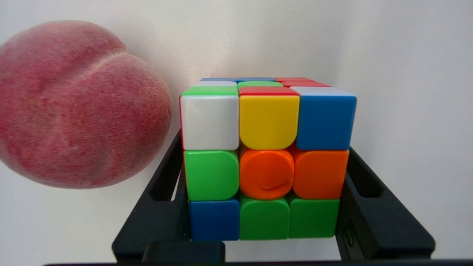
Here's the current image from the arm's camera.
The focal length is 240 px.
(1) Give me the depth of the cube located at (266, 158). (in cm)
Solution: 8.4 centimetres
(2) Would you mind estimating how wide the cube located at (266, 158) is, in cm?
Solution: 2.0 centimetres
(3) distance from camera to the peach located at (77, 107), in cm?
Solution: 8.1 centimetres
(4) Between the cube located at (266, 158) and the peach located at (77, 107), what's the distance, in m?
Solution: 0.067 metres
